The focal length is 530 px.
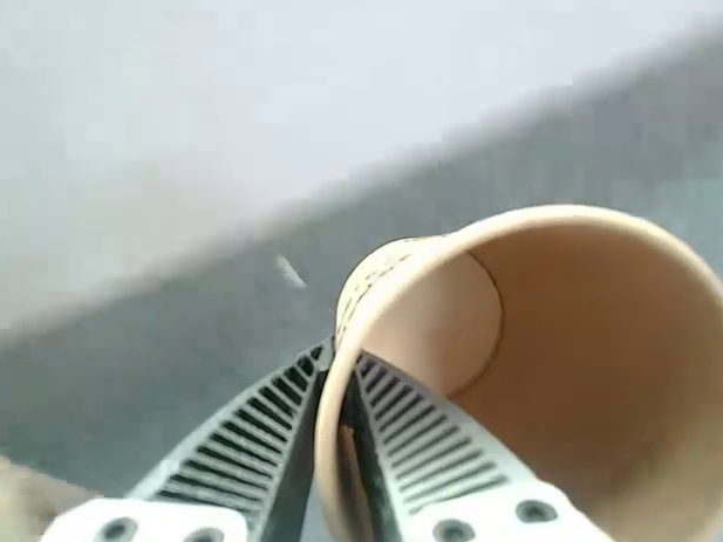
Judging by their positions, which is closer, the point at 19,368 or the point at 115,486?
the point at 115,486

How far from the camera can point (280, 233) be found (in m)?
0.440

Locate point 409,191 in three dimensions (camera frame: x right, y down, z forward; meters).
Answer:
(0.040, -0.067, 0.444)

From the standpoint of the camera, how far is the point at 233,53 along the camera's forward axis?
1.031 feet

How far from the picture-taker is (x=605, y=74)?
17.26 inches

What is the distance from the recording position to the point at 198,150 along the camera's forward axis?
14.05 inches

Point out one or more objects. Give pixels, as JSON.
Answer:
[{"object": "cup", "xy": [553, 368]}]

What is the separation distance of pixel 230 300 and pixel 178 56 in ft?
0.604

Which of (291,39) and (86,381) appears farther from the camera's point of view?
(86,381)

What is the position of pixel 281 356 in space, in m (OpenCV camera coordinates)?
(-0.058, 0.062, 0.382)

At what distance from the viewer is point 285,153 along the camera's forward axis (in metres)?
0.383

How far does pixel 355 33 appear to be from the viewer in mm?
331

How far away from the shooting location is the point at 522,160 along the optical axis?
1.443 ft

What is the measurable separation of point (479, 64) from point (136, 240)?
28.4cm

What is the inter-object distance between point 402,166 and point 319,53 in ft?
0.414

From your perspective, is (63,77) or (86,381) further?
(86,381)

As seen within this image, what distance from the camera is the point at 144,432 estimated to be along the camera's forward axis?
370 millimetres

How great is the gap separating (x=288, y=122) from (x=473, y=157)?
16.6 centimetres
